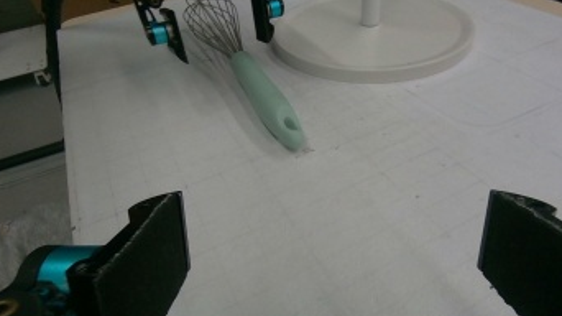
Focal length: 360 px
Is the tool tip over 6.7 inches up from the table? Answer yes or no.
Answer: no
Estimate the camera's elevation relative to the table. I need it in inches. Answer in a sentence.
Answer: The camera is at 6.5 inches.
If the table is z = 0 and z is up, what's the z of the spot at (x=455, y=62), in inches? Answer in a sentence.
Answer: It's 0.0 inches up.
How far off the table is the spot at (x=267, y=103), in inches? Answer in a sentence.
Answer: Its height is 0.8 inches.
